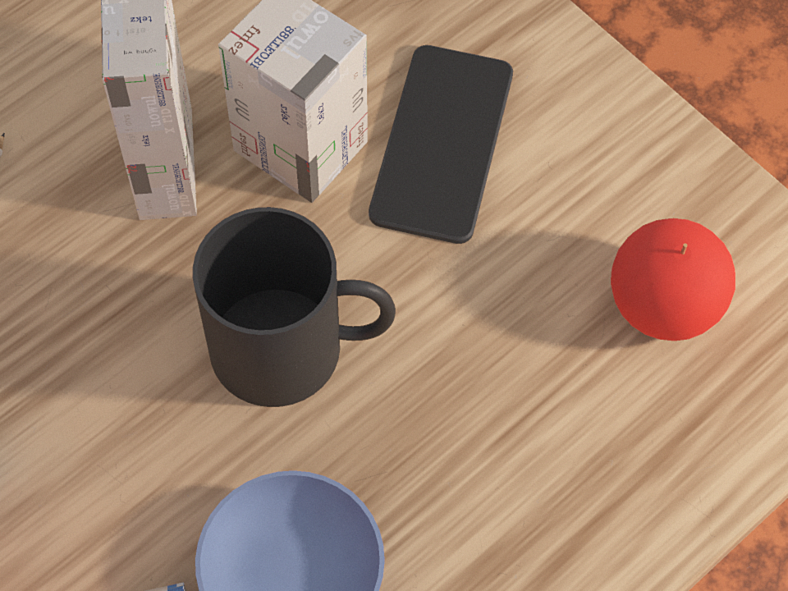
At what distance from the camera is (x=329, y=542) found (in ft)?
3.346

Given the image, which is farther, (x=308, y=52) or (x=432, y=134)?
(x=432, y=134)

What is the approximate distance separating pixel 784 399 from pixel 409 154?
310 mm

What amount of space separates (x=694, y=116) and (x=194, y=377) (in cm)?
40.9

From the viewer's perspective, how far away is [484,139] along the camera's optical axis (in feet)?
3.776

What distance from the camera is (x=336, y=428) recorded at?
3.474ft

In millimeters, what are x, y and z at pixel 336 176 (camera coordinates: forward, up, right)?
(1144, 85, -41)

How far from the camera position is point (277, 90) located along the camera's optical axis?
3.389ft

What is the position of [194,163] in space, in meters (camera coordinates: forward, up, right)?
(1.146, 0.094, -0.142)

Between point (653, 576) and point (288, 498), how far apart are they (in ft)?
0.775

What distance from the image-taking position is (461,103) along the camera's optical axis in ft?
3.819

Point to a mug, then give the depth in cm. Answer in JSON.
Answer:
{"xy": [272, 292], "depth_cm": 109.9}

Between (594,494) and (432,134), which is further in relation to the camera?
(432,134)

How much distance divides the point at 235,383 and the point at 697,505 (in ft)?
1.012

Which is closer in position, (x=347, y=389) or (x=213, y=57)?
(x=347, y=389)

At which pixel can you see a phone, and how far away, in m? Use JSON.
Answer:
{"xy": [442, 144], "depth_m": 1.148}

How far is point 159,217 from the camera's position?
3.695 feet

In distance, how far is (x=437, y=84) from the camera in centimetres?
117.1

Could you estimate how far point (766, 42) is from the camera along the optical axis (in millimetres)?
2006
